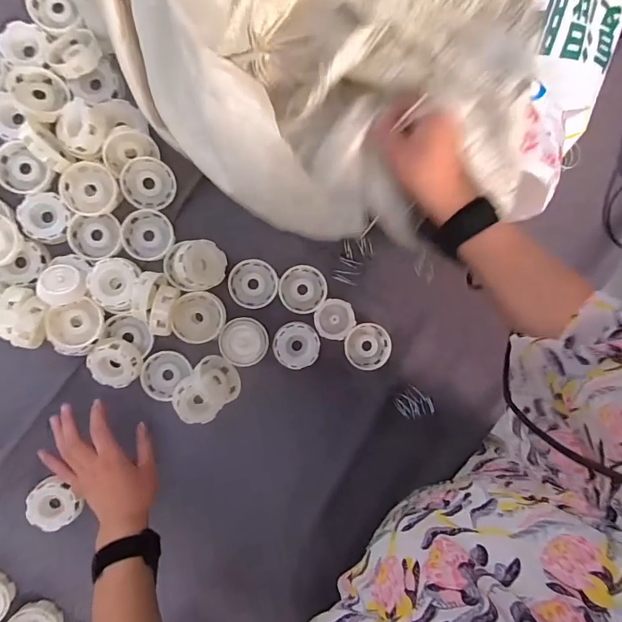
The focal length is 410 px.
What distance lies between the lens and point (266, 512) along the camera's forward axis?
58.7 cm

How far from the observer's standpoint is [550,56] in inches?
17.90

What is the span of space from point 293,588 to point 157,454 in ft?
0.862

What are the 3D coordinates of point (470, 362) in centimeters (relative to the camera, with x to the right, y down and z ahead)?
(21.5, 6.9, 54.8)

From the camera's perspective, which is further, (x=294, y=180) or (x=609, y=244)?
(x=609, y=244)

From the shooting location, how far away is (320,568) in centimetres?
56.4

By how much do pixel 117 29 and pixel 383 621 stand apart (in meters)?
0.513

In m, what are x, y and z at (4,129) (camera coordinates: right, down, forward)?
(-0.359, -0.213, 0.476)

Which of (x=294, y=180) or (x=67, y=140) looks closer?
(x=294, y=180)

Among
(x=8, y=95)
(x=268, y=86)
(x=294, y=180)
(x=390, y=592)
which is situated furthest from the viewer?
(x=8, y=95)

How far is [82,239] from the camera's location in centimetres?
50.0

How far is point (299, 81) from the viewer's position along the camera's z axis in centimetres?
41.9

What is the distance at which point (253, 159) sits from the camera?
32.1 centimetres

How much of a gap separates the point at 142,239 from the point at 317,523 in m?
0.455

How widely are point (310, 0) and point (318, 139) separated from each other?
14.6 centimetres

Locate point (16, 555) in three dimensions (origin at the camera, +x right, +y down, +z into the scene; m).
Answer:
(-0.371, 0.308, 0.512)

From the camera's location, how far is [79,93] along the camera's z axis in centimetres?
48.0

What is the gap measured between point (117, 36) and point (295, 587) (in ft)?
2.201

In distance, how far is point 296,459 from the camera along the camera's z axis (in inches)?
23.57

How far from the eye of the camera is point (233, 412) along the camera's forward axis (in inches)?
23.66

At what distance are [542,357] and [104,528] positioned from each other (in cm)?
46.3

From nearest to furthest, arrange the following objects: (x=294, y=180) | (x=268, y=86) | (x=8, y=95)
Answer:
(x=294, y=180), (x=268, y=86), (x=8, y=95)

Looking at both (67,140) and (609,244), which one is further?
(609,244)
